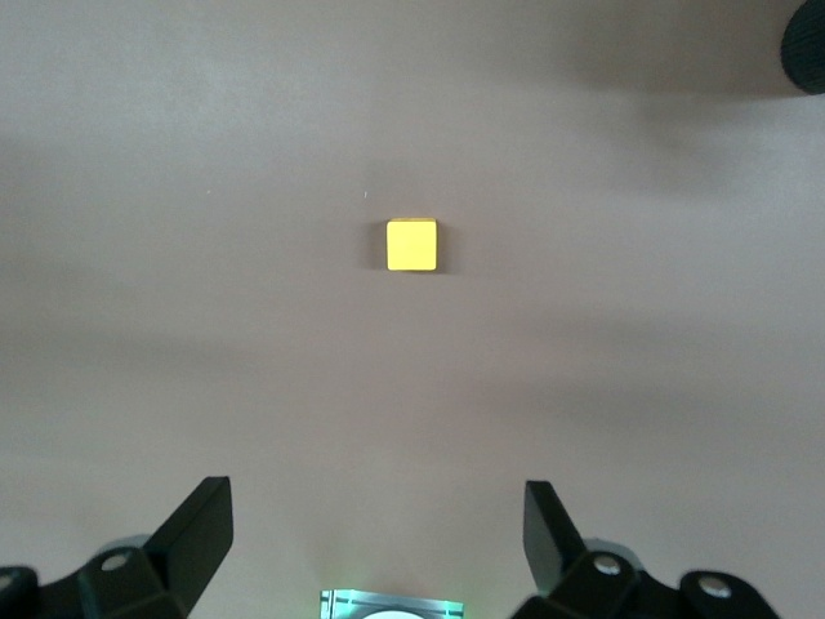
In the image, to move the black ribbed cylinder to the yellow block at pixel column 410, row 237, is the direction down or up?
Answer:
Down
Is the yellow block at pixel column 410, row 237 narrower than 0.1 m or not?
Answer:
Yes
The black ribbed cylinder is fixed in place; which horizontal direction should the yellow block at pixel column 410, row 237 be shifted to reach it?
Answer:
Right
